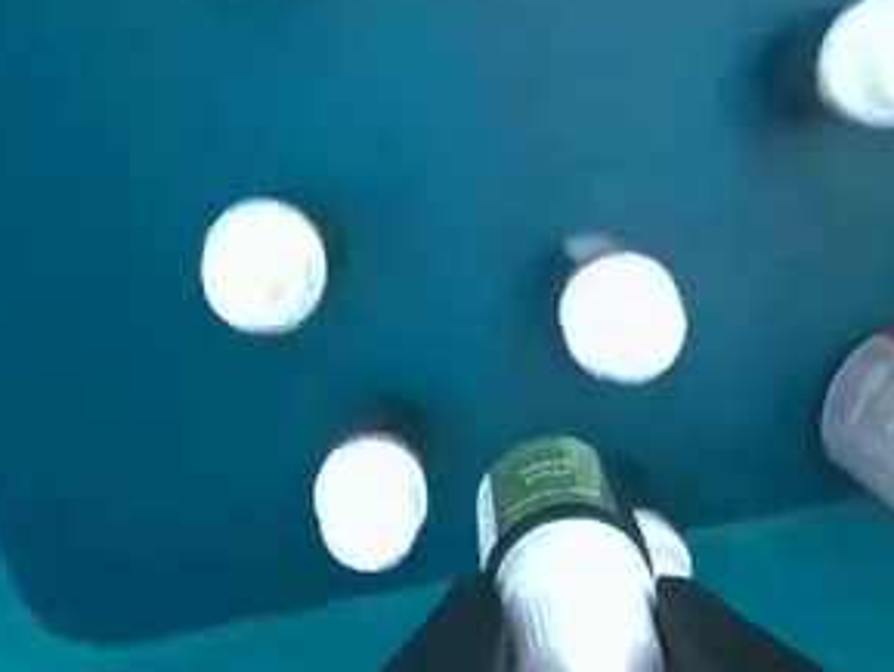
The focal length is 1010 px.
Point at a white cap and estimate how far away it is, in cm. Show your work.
Pixel: (261, 246)
Edge pixels: (264, 199), (264, 332)
Apparent span = 332 - 199 = 133 px
True span: about 1.9 cm
Depth = focal length * true span / apparent span = 1010 * 1.9 / 133 = 14.4 cm
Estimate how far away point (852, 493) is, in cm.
20.2
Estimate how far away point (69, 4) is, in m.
0.168
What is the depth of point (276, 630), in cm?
20.4
